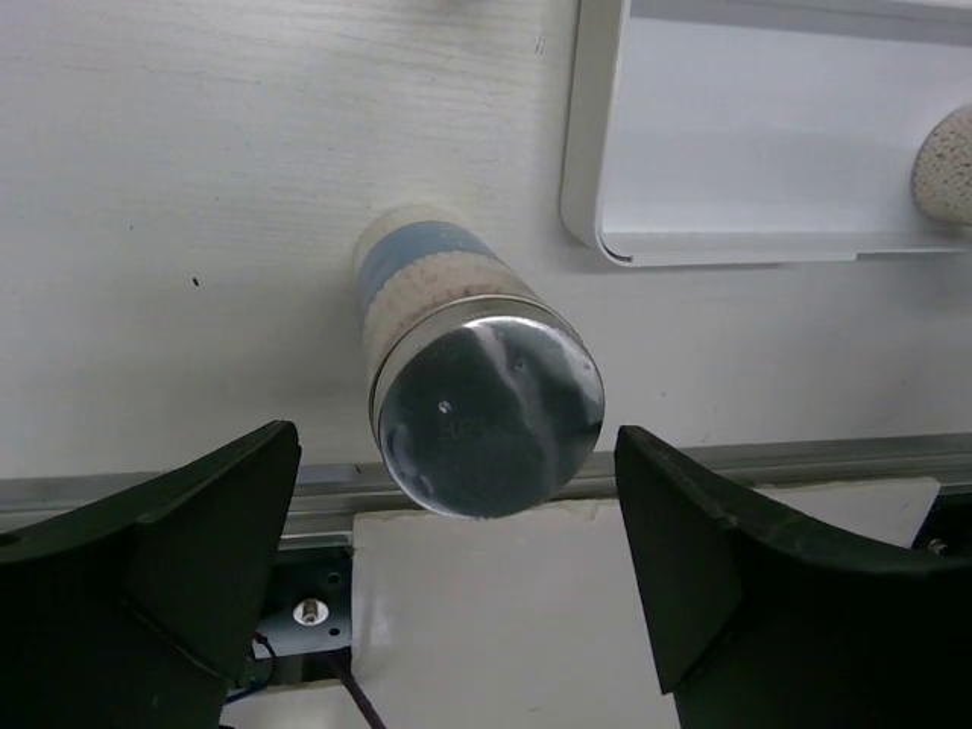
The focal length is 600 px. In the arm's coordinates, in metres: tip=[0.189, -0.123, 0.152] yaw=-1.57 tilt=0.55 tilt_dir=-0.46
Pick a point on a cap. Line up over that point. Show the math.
Cap: pixel (486, 403)
Going straight down, the gripper lands at: (453, 437)
Error right in the picture ≈ 0.007 m
Error up in the picture ≈ 0.011 m
Picture right, in the arm's axes = (cos(yaw), sin(yaw)) = (cos(-1.57), sin(-1.57)) = (0.001, -1.000)
Picture up, in the arm's axes = (-sin(yaw), cos(yaw)) = (1.000, 0.001)
Move = error right × picture right + error up × picture up = 0.007 × (0.001, -1.000) + 0.011 × (1.000, 0.001) = (0.011, -0.007) m
Target = tip + move = (0.189, -0.123) + (0.011, -0.007) = (0.200, -0.130) m
Distance to move = √(0.011² + (-0.007)²) = 0.013 m
Lined up to begin with (within 0.02 m)? 0.013 < 0.02, so yes
